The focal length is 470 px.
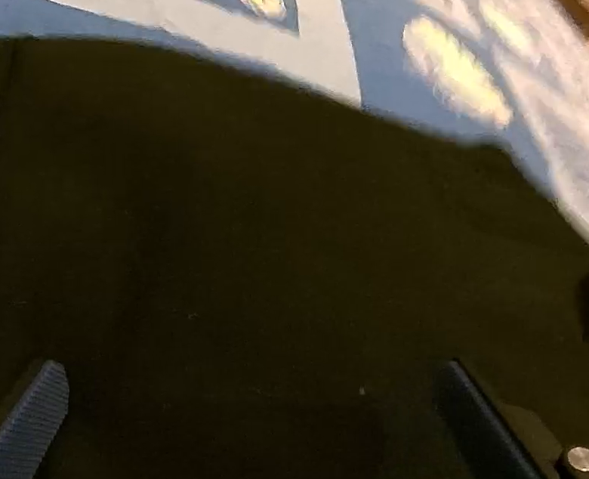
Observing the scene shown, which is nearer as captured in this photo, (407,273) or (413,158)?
(407,273)

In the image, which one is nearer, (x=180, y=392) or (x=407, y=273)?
(x=180, y=392)

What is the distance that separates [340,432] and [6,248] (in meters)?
0.12

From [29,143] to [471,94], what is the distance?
13.74 inches

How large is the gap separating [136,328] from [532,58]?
0.67 meters

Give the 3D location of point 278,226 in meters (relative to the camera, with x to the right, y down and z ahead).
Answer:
(-0.006, -0.005, 0.160)

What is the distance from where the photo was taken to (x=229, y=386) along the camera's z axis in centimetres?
12.9

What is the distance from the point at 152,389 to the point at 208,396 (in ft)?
0.05

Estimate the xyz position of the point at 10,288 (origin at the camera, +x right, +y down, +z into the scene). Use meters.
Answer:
(-0.077, 0.014, 0.109)

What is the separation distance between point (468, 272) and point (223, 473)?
0.490 ft

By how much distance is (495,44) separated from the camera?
1.675 ft

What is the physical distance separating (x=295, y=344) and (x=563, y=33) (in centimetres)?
118.5

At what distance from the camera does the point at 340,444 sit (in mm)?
137

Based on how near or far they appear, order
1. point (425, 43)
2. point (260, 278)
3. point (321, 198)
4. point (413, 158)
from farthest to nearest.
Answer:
point (425, 43)
point (413, 158)
point (321, 198)
point (260, 278)

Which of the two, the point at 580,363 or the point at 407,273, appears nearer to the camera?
the point at 407,273

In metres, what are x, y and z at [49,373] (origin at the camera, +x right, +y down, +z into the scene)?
(-0.056, 0.031, 0.093)

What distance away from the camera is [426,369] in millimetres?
170

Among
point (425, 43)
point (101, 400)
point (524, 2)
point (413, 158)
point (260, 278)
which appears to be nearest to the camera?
point (101, 400)

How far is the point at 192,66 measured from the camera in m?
0.17

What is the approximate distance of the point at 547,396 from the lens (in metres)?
0.21

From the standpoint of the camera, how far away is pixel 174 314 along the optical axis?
5.13 inches

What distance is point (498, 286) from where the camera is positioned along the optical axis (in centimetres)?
22.2

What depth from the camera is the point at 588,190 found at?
431 mm
